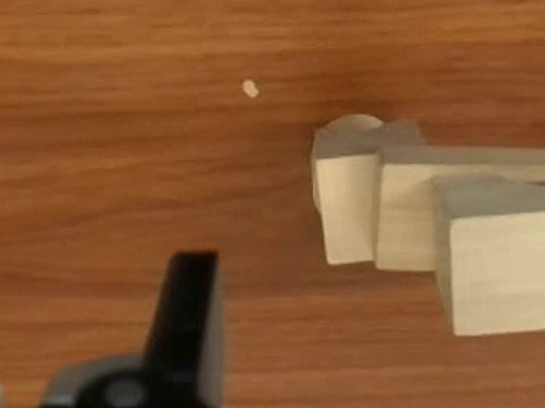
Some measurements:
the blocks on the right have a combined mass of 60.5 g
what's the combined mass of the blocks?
60.5 g
Give me the depth of the pale fleck at <249, 89>. Give it in cm.
34.7 centimetres
Let me know the depth of the spot at <117, 177>. Give it in cm.
36.1 centimetres
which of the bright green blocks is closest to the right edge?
none are green, they're pale wood-coloured
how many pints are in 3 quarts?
6 pints
What depth does the camera see the spot at <77, 209> at? Give it in cm.
36.5 centimetres
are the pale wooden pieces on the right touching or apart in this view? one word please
grouped
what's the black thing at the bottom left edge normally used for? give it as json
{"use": "gripping and picking things up"}
